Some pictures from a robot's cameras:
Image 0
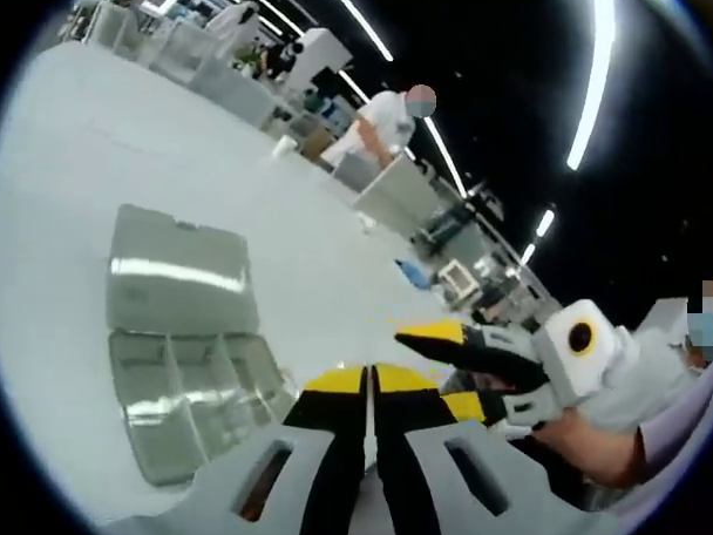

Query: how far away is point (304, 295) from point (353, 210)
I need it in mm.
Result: 813 mm
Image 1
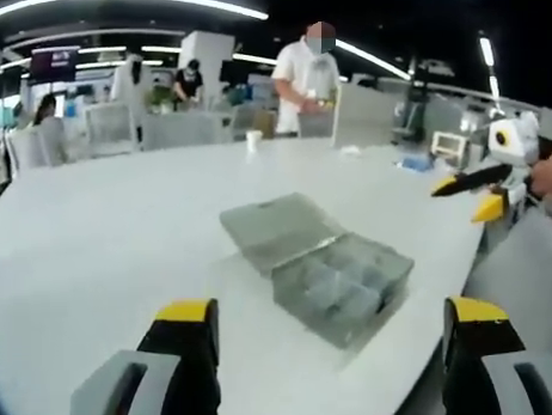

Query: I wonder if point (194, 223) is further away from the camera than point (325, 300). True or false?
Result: true
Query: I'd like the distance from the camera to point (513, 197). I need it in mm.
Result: 233 mm
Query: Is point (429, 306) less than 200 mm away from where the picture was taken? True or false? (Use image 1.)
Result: false
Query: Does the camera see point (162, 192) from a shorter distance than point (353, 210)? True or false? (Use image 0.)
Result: true
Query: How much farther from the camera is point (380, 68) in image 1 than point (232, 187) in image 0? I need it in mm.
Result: 4000 mm
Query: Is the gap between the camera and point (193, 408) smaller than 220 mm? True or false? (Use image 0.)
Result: true
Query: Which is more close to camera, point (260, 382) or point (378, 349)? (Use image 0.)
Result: point (260, 382)
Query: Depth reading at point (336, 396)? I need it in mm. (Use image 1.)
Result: 185 mm
